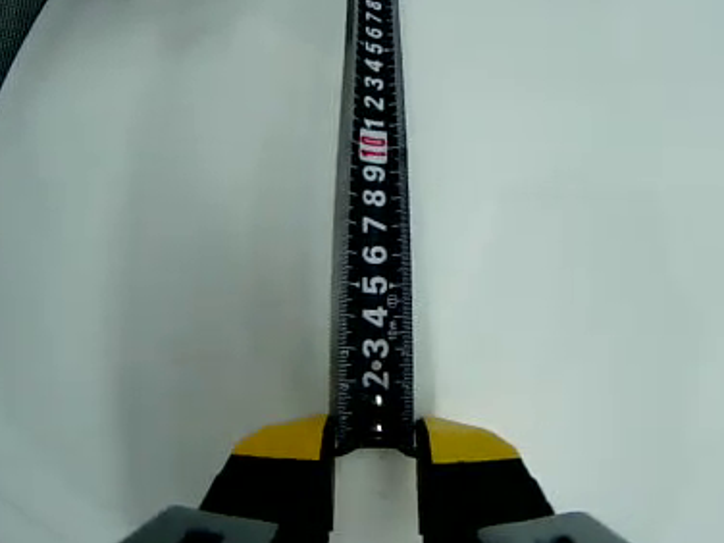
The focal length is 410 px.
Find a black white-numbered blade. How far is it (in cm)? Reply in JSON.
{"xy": [370, 362], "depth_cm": 11.4}
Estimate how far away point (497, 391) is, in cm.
12.7
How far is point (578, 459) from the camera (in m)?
0.12
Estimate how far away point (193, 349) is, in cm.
13.2
